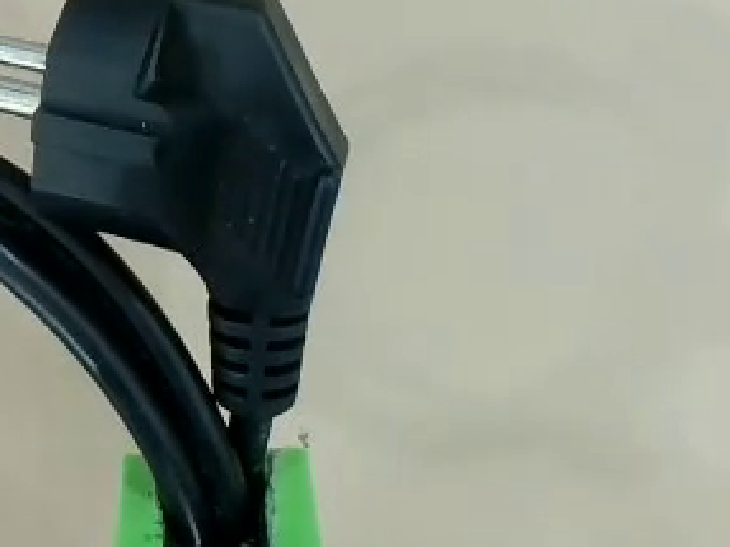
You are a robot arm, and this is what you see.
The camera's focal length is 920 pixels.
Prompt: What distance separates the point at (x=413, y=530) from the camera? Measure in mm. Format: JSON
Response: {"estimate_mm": 364}

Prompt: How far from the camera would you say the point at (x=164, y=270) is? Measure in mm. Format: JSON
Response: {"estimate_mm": 330}

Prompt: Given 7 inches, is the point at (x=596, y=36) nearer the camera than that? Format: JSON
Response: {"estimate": false}

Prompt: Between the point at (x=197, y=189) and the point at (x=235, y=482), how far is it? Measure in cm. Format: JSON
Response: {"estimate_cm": 4.6}

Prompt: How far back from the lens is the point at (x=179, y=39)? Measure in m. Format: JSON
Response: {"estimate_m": 0.105}

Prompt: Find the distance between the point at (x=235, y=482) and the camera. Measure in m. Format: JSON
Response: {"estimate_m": 0.132}

